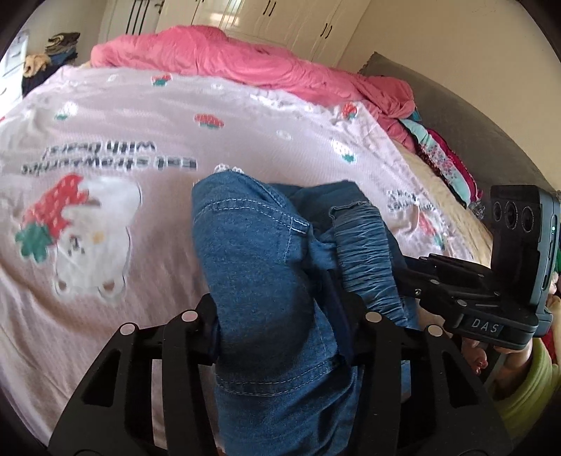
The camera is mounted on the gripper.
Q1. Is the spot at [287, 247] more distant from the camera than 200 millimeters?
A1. no

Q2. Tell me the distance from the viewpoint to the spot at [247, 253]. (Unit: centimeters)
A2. 10.7 centimeters

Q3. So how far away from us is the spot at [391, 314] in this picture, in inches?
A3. 4.3 inches

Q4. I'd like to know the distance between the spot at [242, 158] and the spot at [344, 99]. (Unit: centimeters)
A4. 78.4 centimeters

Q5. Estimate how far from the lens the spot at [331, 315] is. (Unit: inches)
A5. 3.8 inches

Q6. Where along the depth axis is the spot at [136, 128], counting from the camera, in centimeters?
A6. 25.1 centimeters

